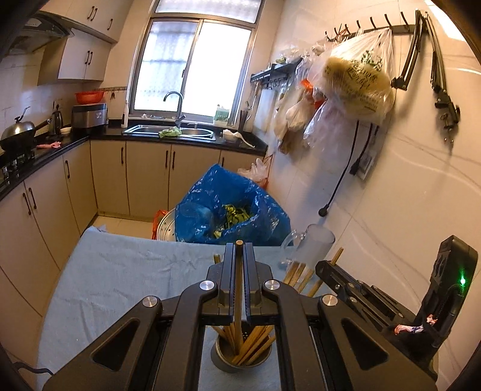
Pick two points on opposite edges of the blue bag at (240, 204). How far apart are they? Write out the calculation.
True size ≈ 41.3 cm
Edge pixels: (179, 203), (280, 206)
Apparent size = sqrt((280 - 179)^2 + (206 - 203)^2) = 101 px
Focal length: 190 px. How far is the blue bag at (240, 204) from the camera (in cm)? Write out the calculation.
Depth = focal length * true size / apparent size = 190 * 41.3 / 101 = 77.7 cm
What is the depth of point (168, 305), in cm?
6.7
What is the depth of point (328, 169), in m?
0.593
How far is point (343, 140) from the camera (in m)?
0.547
